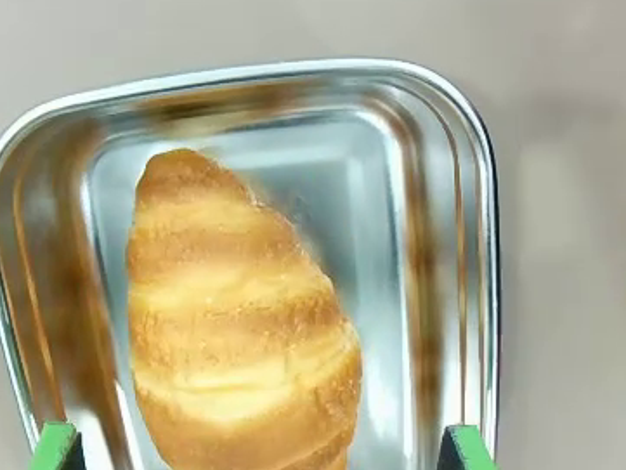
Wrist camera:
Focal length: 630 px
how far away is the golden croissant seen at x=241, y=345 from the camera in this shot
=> The distance between the lens and the golden croissant seen at x=241, y=345 is 16.1 cm.
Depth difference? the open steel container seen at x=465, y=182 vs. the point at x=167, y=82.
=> The camera's distance to the open steel container seen at x=465, y=182 is greater than its distance to the point at x=167, y=82 by 2.1 cm.
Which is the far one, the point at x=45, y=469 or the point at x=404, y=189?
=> Of the pair the point at x=45, y=469 and the point at x=404, y=189, the one farther out is the point at x=404, y=189.
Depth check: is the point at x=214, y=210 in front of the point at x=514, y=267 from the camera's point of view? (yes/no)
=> yes
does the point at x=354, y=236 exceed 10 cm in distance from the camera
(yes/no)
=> yes
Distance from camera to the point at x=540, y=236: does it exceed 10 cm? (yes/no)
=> yes
